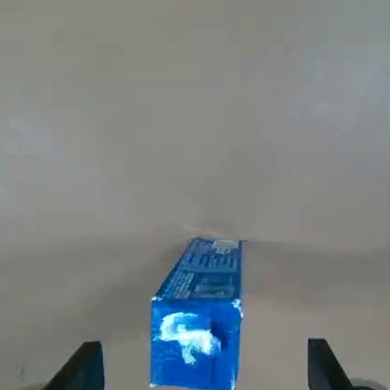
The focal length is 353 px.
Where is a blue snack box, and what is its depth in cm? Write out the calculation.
Position in the image: (198, 317)
Edge pixels: (151, 312), (242, 316)
Size in the image = sqrt((242 - 151)**2 + (316 - 312)**2) = 91 px
Physical size ~ 5.6 cm
Depth = focal length * physical size / size in the image = 353 * 5.6 / 91 = 21.7 cm
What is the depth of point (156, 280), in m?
0.39
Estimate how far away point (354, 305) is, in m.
0.39
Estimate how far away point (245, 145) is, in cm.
36.7
